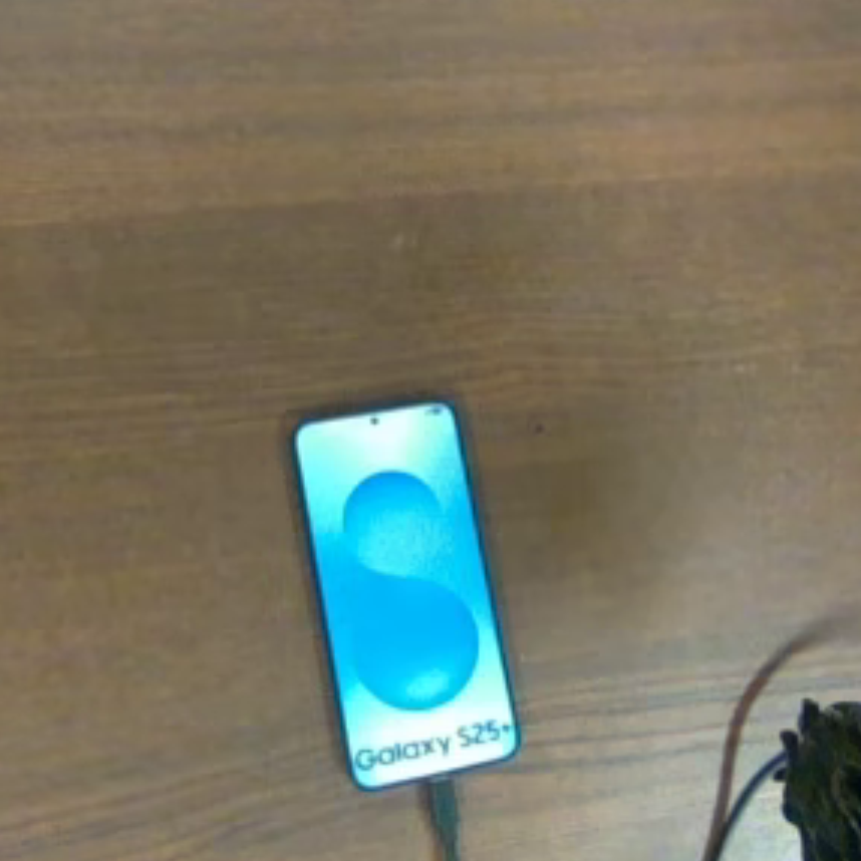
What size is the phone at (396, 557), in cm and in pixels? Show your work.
Physical size ≈ 15.7 cm
Endpoints: (367, 411), (439, 771)
Size in the image = √((439 - 367)² + (771 - 411)²) = 367 px
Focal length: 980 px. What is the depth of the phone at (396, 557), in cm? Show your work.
Distance from the camera = focal length × physical size / size in the image = 980 × 15.7 / 367 = 41.9 cm
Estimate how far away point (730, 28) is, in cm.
51.6
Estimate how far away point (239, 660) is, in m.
0.416
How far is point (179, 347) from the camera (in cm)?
43.6
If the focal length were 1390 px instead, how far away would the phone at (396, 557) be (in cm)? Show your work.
Distance from the camera = focal length × physical size / size in the image = 1390 × 15.7 / 367 = 59.5 cm
